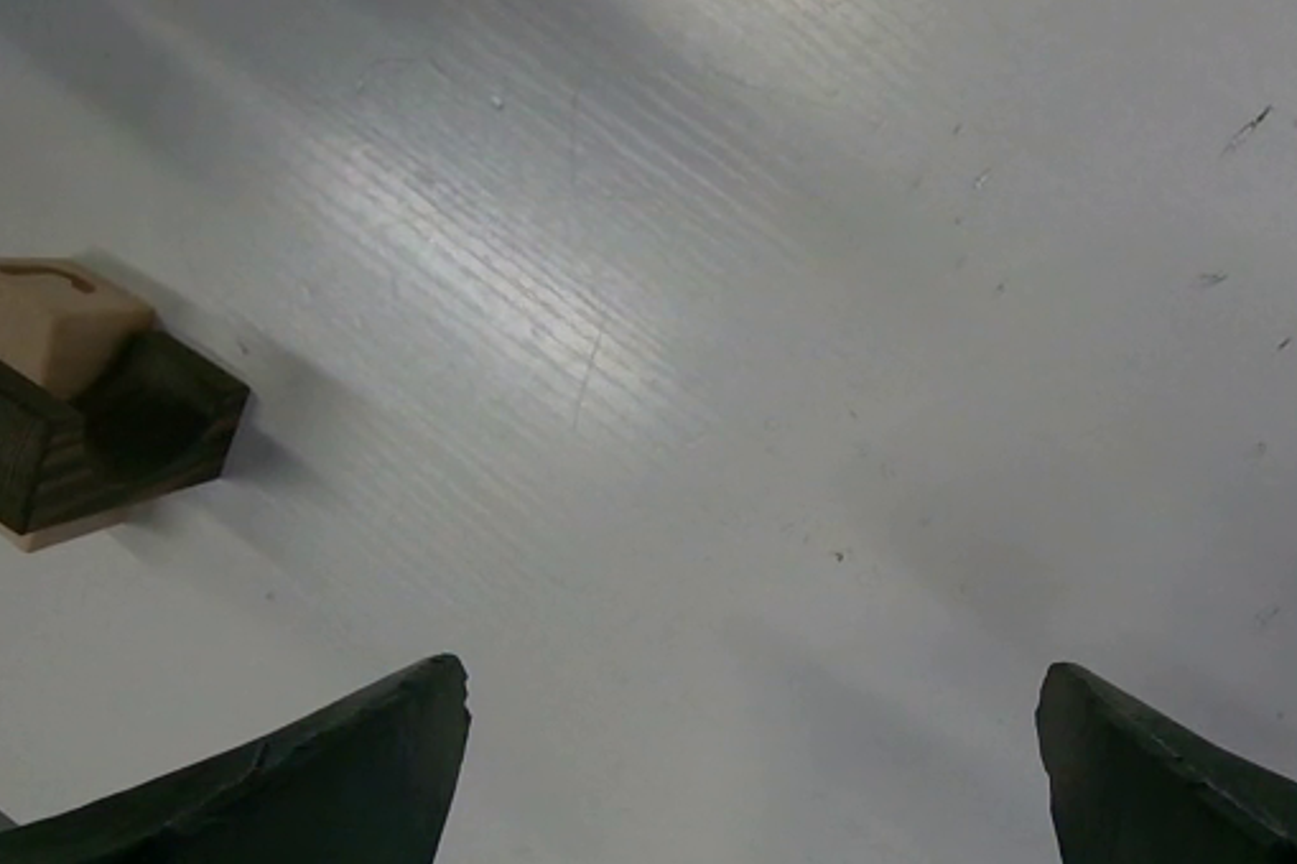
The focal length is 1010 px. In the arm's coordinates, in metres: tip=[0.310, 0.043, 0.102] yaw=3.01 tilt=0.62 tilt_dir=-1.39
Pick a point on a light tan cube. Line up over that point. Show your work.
Light tan cube: pixel (54, 319)
Spot straight below the gripper: (850, 529)
Error right in the image ≈ -0.187 m
Error up in the image ≈ 0.048 m
Image right, in the arm's axes = (cos(yaw), sin(yaw)) = (cos(3.01), sin(3.01)) = (-0.991, 0.131)
Image up, in the arm's axes = (-sin(yaw), cos(yaw)) = (-0.131, -0.991)
Move = error right × image right + error up × image up = -0.187 × (-0.991, 0.131) + 0.048 × (-0.131, -0.991) = (0.179, -0.072) m
Goal = tip + move = (0.310, 0.043) + (0.179, -0.072) = (0.489, -0.029) m
Length of the move = √(0.179² + (-0.072)²) = 0.193 m
Lined up to begin with (within 0.02 m)? 0.193 ≥ 0.02, so no
